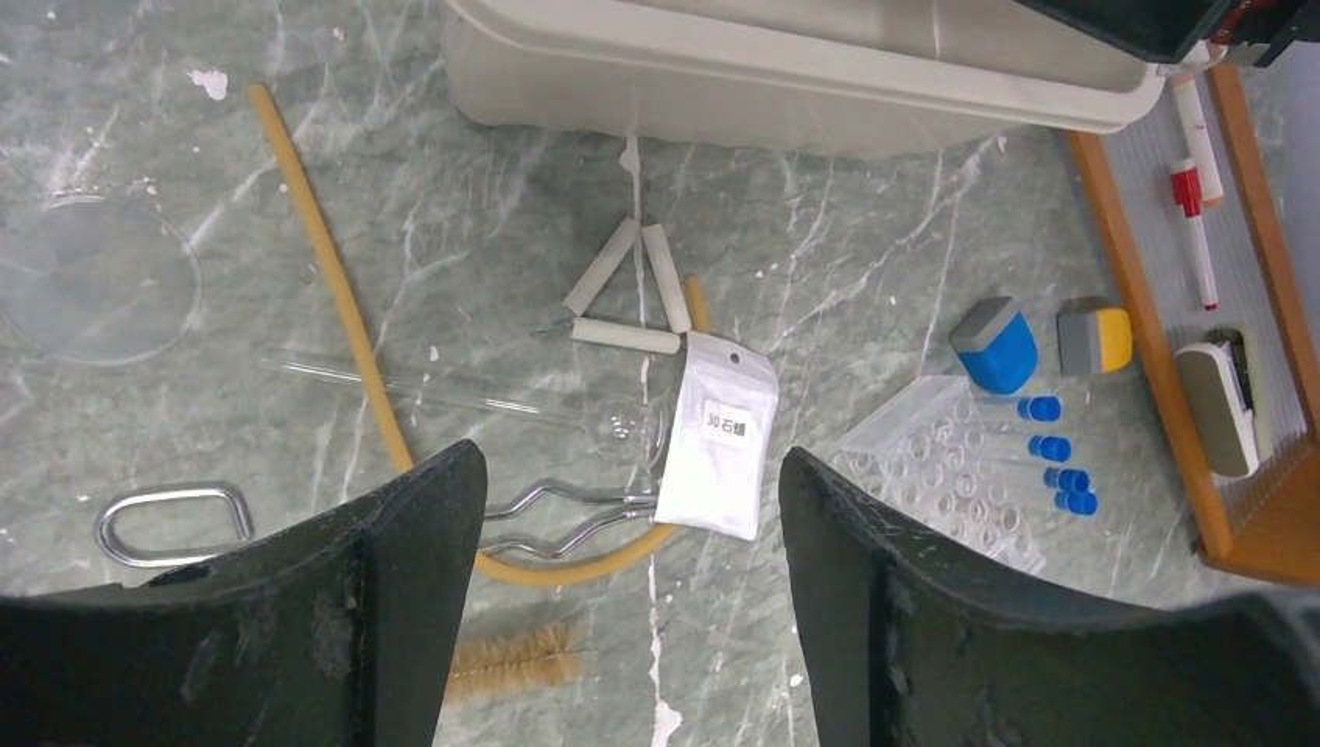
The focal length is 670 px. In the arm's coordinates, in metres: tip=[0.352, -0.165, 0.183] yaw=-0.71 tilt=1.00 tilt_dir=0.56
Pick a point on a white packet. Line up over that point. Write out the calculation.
White packet: at (730, 382)
Spot straight below the gripper: (487, 428)
Gap right in the image ≈ 0.118 m
Gap up in the image ≈ 0.024 m
Image right, in the arm's axes = (cos(yaw), sin(yaw)) = (cos(-0.71), sin(-0.71)) = (0.758, -0.652)
Image up, in the arm's axes = (-sin(yaw), cos(yaw)) = (0.652, 0.758)
Move = gap right × image right + gap up × image up = 0.118 × (0.758, -0.652) + 0.024 × (0.652, 0.758) = (0.105, -0.059) m
Target = tip + move = (0.352, -0.165) + (0.105, -0.059) = (0.457, -0.224) m
Length of the move = √(0.105² + (-0.059)²) = 0.120 m
Already lined up (within 0.02 m)? 0.120 ≥ 0.02, so no
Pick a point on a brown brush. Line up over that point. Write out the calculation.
Brown brush: at (506, 665)
Spot straight below the gripper: (487, 428)
Gap right in the image ≈ 0.008 m
Gap up in the image ≈ -0.105 m
Image right, in the arm's axes = (cos(yaw), sin(yaw)) = (cos(-0.71), sin(-0.71)) = (0.758, -0.652)
Image up, in the arm's axes = (-sin(yaw), cos(yaw)) = (0.652, 0.758)
Move = gap right × image right + gap up × image up = 0.008 × (0.758, -0.652) + (-0.105) × (0.652, 0.758) = (-0.062, -0.085) m
Target = tip + move = (0.352, -0.165) + (-0.062, -0.085) = (0.290, -0.250) m
Length of the move = √((-0.062)² + (-0.085)²) = 0.105 m
Already lined up (within 0.02 m)? 0.105 ≥ 0.02, so no
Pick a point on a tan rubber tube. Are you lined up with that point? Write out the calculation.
Tan rubber tube: at (584, 571)
Spot straight below the gripper: (487, 428)
Gap right in the image ≈ 0.046 m
Gap up in the image ≈ -0.069 m
Image right, in the arm's axes = (cos(yaw), sin(yaw)) = (cos(-0.71), sin(-0.71)) = (0.758, -0.652)
Image up, in the arm's axes = (-sin(yaw), cos(yaw)) = (0.652, 0.758)
Move = gap right × image right + gap up × image up = 0.046 × (0.758, -0.652) + (-0.069) × (0.652, 0.758) = (-0.010, -0.082) m
Target = tip + move = (0.352, -0.165) + (-0.010, -0.082) = (0.342, -0.247) m
Length of the move = √((-0.010)² + (-0.082)²) = 0.083 m
Lined up (within 0.02 m)? 0.083 ≥ 0.02, so no
